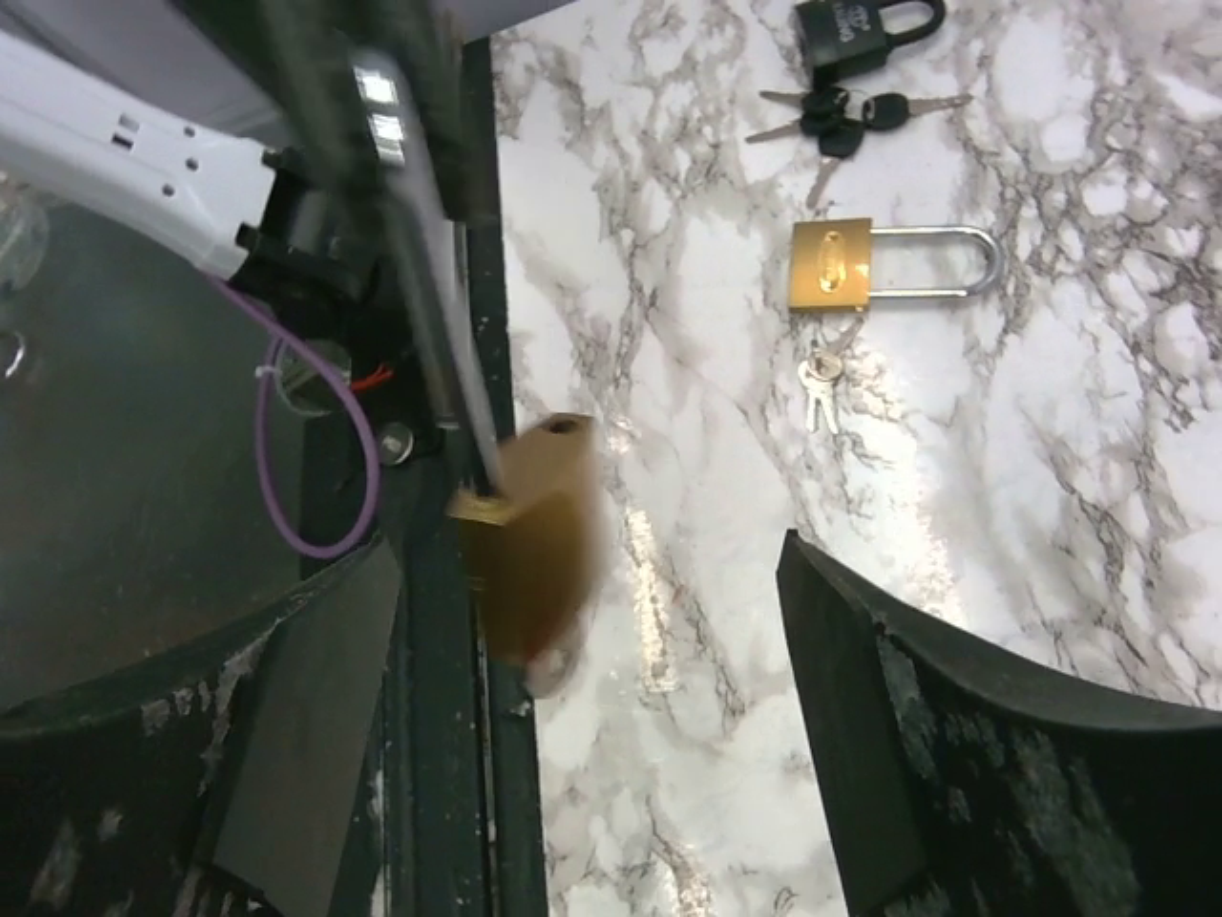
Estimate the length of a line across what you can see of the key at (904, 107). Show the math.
Actual size ~ 5.5 cm
Edge pixels: (861, 118), (952, 95)
Size in pixels = sqrt((952 - 861)**2 + (118 - 95)**2) = 94 px
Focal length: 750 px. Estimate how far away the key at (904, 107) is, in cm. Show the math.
Depth = focal length * actual size / size in pixels = 750 * 5.5 / 94 = 43.9 cm
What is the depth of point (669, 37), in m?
0.54
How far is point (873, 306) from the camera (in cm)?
43.1
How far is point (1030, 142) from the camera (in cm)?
42.9
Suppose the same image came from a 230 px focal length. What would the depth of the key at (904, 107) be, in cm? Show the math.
Depth = focal length * actual size / size in pixels = 230 * 5.5 / 94 = 13.5 cm
